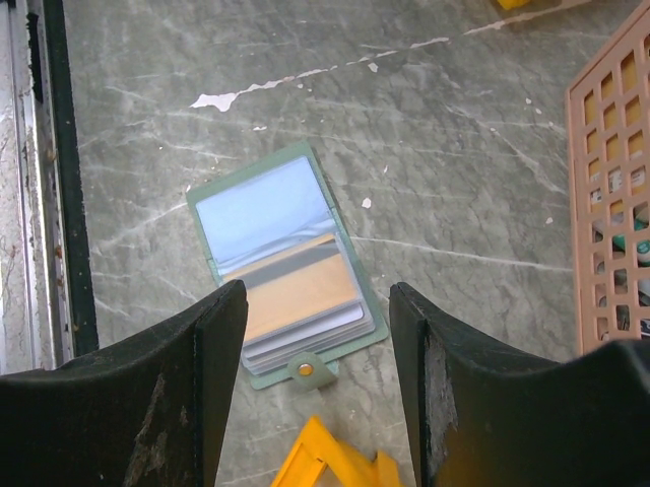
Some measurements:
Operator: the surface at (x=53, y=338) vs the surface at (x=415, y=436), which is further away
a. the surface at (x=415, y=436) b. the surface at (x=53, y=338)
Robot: b. the surface at (x=53, y=338)
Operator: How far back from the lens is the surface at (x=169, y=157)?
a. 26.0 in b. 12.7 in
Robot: b. 12.7 in
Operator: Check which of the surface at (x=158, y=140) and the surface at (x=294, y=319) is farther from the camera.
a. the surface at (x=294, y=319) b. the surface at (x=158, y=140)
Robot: b. the surface at (x=158, y=140)
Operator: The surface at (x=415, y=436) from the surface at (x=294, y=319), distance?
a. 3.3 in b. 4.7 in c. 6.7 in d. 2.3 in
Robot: c. 6.7 in
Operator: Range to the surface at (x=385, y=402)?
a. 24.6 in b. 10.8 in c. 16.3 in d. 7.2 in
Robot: b. 10.8 in
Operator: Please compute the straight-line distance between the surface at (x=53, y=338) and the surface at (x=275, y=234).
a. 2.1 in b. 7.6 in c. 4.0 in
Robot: b. 7.6 in
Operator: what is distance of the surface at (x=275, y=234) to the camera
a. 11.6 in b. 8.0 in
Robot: a. 11.6 in
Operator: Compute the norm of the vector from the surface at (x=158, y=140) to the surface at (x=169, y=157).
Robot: 0.7 in
